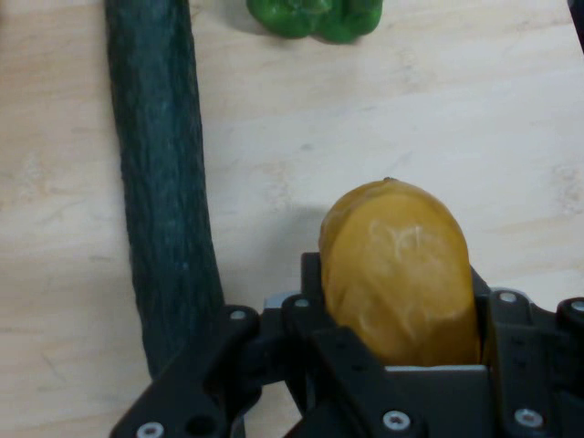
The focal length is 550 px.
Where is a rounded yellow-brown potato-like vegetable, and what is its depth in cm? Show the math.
Location: (398, 278)
Endpoints: (322, 284), (469, 266)
Span in pixels = √((469 - 322)² + (284 - 266)²) = 148 px
Physical span ≈ 4.2 cm
Distance from the camera = focal length · physical span / span in pixels = 550 · 4.2 / 148 = 15.6 cm
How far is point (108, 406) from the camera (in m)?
0.23
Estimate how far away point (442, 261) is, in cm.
15.3
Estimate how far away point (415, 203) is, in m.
0.16
